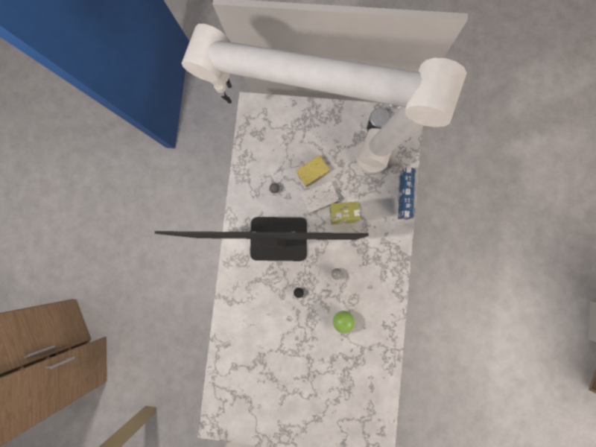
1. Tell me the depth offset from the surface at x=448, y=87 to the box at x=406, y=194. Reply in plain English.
56 centimeters behind.
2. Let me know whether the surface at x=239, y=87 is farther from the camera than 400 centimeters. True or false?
false
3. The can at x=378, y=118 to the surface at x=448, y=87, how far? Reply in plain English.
roughly 57 centimeters
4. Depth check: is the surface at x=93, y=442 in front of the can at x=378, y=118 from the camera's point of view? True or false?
false
